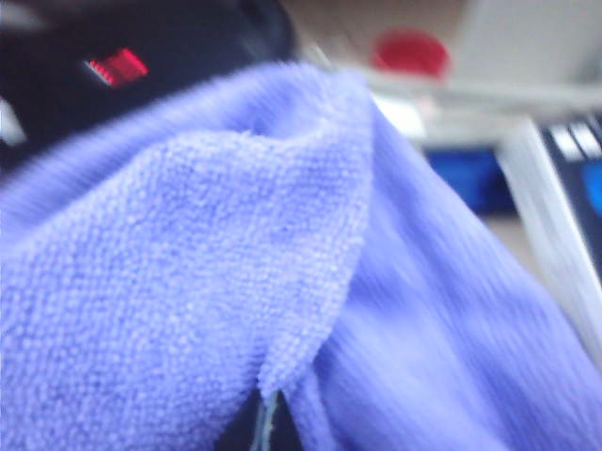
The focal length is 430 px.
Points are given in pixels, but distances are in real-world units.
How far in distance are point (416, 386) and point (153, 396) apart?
0.06 m

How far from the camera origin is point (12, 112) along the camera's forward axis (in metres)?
0.12

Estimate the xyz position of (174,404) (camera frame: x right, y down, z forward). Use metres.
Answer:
(-0.026, 0.035, 0.084)

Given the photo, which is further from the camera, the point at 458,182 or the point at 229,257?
the point at 458,182

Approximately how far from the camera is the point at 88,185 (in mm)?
104

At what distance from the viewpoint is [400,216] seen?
0.396ft

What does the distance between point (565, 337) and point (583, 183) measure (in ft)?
0.14

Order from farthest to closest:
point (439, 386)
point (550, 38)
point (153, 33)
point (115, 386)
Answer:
point (550, 38)
point (153, 33)
point (439, 386)
point (115, 386)

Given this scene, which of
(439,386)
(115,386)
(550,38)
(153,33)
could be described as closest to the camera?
(115,386)

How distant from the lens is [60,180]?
0.10 meters

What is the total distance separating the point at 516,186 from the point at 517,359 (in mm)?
51

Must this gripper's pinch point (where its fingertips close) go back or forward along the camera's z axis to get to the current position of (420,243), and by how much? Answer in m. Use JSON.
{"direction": "forward", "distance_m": 0.022}

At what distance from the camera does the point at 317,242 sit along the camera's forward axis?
96mm

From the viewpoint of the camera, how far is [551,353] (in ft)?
0.33

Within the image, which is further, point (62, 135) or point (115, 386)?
point (62, 135)

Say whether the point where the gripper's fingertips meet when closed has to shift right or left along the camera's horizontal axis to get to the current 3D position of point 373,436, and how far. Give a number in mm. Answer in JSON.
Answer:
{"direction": "right", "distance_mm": 24}

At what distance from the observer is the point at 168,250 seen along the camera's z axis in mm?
89

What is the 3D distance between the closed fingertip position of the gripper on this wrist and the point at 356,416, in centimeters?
2.1

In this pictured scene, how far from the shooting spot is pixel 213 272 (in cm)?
9.1

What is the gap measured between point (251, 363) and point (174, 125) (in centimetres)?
6.3

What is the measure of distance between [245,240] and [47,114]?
72 mm

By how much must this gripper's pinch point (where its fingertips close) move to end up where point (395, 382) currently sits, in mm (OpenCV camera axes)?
(29, -2, 3)

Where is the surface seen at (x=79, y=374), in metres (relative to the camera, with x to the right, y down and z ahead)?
(-0.043, 0.027, 0.080)

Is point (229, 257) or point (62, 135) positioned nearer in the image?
point (229, 257)

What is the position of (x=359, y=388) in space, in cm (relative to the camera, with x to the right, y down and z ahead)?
(1.2, 3.7, 9.7)

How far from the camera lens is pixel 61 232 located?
0.276 ft

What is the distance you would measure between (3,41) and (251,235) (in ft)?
0.32
